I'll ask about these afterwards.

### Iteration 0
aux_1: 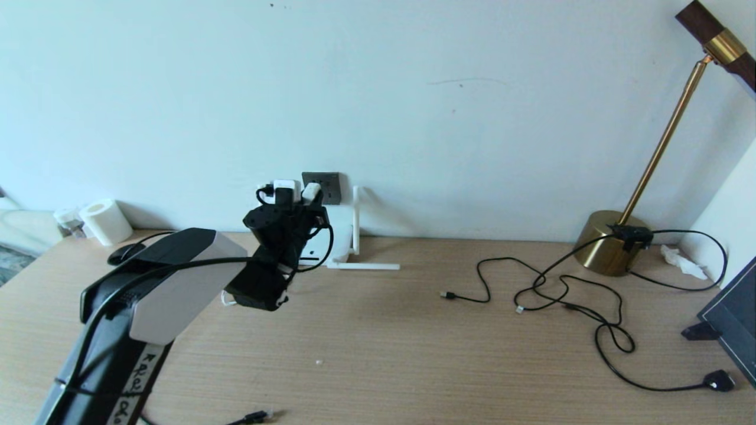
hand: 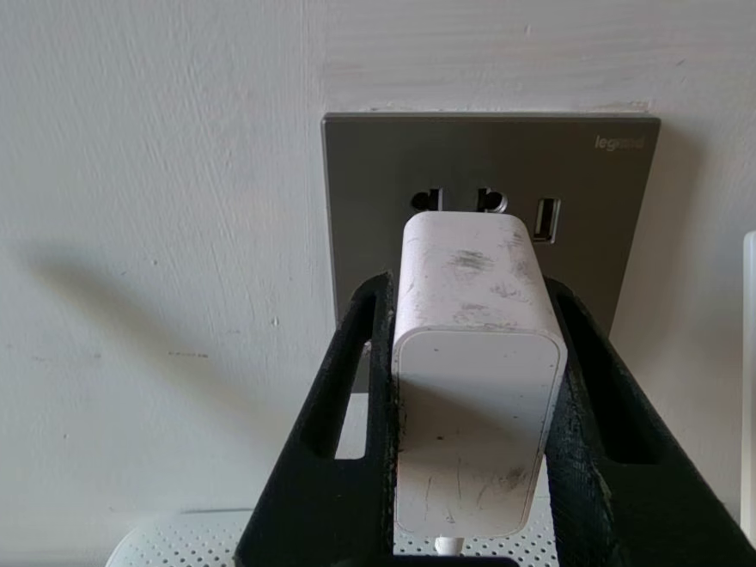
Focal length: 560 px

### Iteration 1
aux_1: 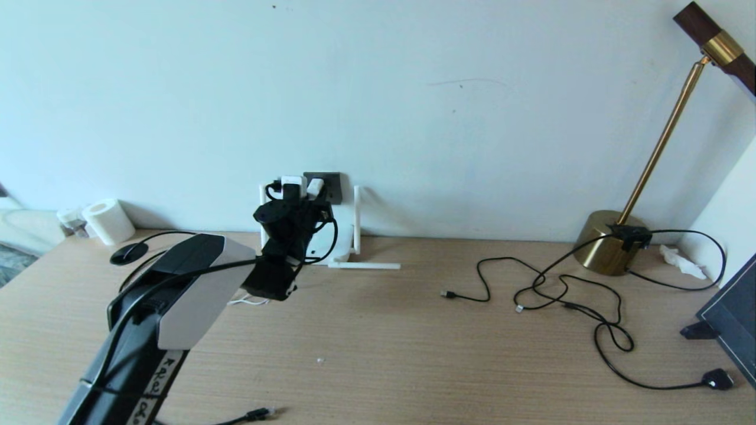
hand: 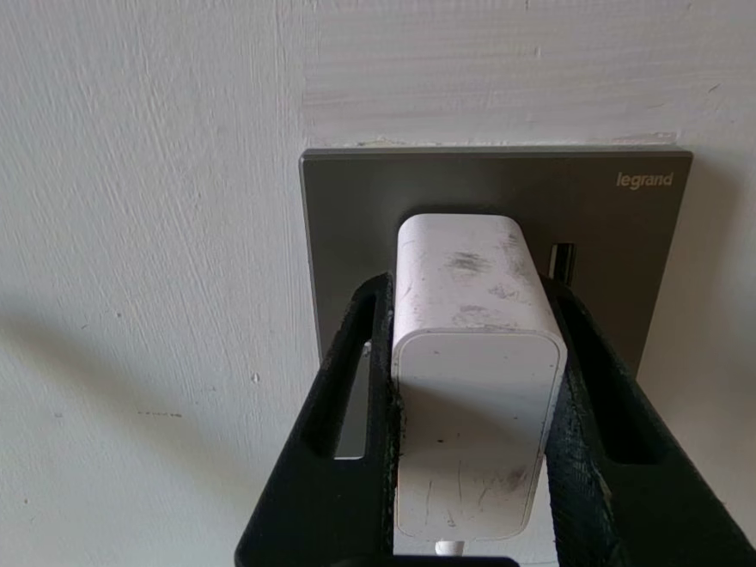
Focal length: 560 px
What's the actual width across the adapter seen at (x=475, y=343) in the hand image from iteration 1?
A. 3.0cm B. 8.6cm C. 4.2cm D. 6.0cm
A
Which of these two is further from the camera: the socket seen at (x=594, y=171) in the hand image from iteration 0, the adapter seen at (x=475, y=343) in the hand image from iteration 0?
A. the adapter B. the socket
B
